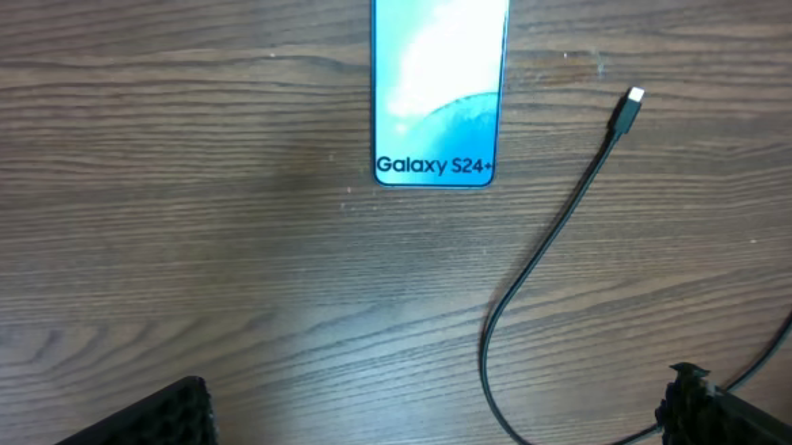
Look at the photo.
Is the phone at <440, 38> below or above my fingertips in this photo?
above

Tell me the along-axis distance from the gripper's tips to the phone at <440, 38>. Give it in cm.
20 cm

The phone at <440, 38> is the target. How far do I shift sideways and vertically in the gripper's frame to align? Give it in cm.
right: 1 cm, up: 7 cm

